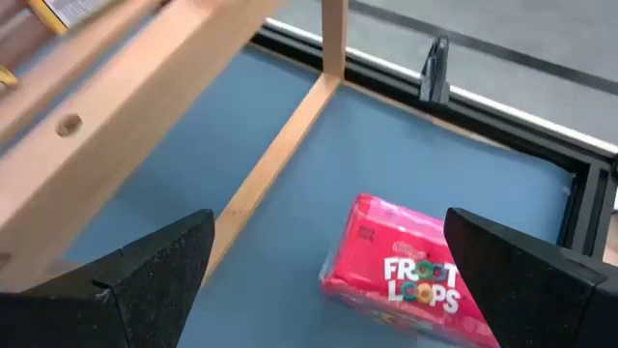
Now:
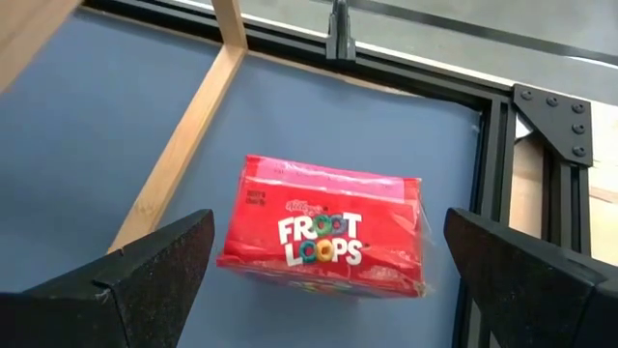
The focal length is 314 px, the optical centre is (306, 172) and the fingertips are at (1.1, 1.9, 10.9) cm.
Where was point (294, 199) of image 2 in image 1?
[401, 241]
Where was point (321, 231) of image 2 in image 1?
[422, 275]
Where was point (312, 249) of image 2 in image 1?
[413, 290]
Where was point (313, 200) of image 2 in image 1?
[417, 246]
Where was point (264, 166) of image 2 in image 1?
[375, 206]
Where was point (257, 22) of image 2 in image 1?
[356, 56]
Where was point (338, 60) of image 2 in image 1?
[430, 102]
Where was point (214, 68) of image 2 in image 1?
[311, 93]
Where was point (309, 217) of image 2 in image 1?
[413, 261]
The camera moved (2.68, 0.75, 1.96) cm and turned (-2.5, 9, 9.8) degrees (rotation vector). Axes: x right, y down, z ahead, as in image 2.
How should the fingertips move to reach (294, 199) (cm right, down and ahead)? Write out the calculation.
In image 1: (401, 241)
Lens distortion: small
Without the rotation = (401, 241) rotated by (2.5, -9, -9.8) degrees = (358, 212)
Disparity in x = 358 − 294 = 64 px
Pixels from centre = 358 − 306 = 52 px
Depth = (focal length × move right − pixels from centre × move ahead) ÷ disparity = (314 × 2.68 − 52 × 1.96) ÷ 64 = (841.52 − 101.92) ÷ 64 = 739.6 ÷ 64 = 11.6 cm
Right of the camera = (x − centre x) × depth ÷ focal length = (294 − 306) × 11.6 ÷ 314 = -0.4 cm
Down from the camera = (y − centre y) × depth ÷ focal length = (199 − 172) × 11.6 ÷ 314 = 1.0 cm
From the fingertips = (right, down, depth) − fingertips = (-0.4, 1.0, 11.6) − (1.1, 1.9, 10.9) = (-1.5, -0.9, 0.7) cm
Is that point where the fingertips would close? maybe
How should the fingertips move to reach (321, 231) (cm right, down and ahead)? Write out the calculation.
In image 1: (422, 275)
Lens distortion: small
Without the rotation = (422, 275) rotated by (2.5, -9, -9.8) degrees = (381, 240)
Disparity in x = 381 − 321 = 60 px
Pixels from centre = 381 − 306 = 75 px
Depth = (focal length × move right − pixels from centre × move ahead) ÷ disparity = (314 × 2.68 − 75 × 1.96) ÷ 60 = (841.52 − 147) ÷ 60 = 694.52 ÷ 60 = 11.6 cm
Right of the camera = (x − centre x) × depth ÷ focal length = (321 − 306) × 11.6 ÷ 314 = 0.6 cm
Down from the camera = (y − centre y) × depth ÷ focal length = (231 − 172) × 11.6 ÷ 314 = 2.2 cm
From the fingertips = (right, down, depth) − fingertips = (0.6, 2.2, 11.6) − (1.1, 1.9, 10.9) = (-0.5, 0.3, 0.7) cm
Is that point where the fingertips would close? maybe
